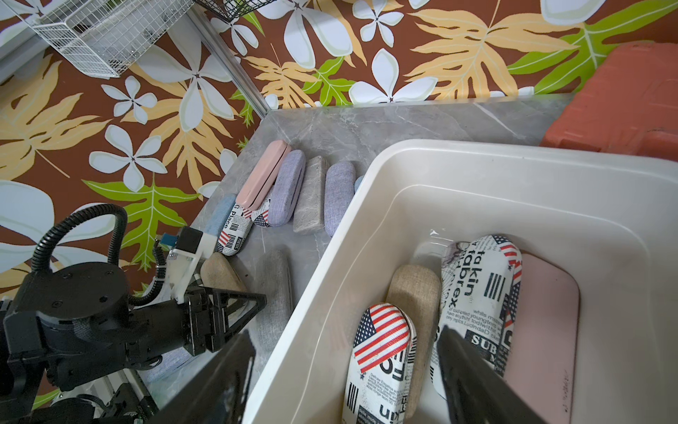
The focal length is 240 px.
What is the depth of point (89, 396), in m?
0.445
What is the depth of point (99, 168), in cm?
53.7
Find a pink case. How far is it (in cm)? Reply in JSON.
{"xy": [260, 181], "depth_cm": 50.0}
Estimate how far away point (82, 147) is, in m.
0.509
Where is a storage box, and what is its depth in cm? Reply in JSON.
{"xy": [584, 209], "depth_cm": 19.0}
